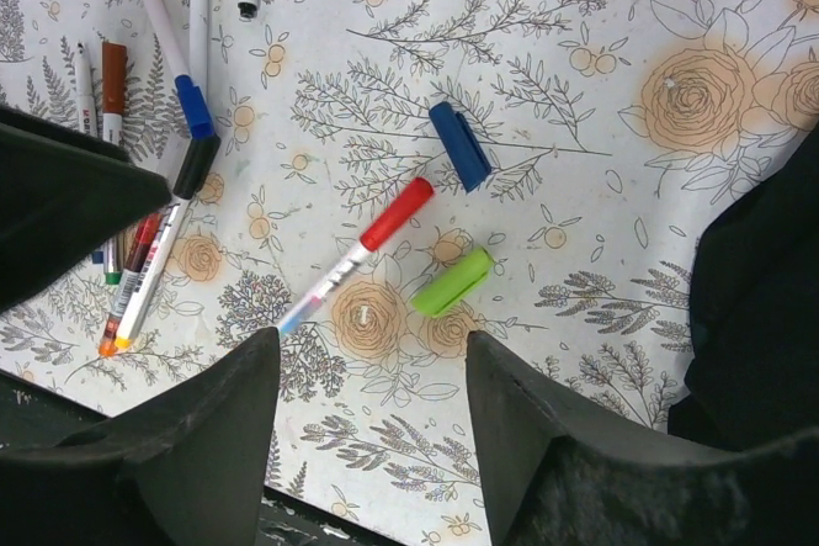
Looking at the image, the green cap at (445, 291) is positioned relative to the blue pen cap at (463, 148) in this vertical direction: down.
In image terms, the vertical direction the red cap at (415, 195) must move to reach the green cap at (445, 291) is down.
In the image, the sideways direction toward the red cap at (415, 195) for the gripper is right.
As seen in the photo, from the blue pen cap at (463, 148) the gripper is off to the left.
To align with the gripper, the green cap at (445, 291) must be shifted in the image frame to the left.
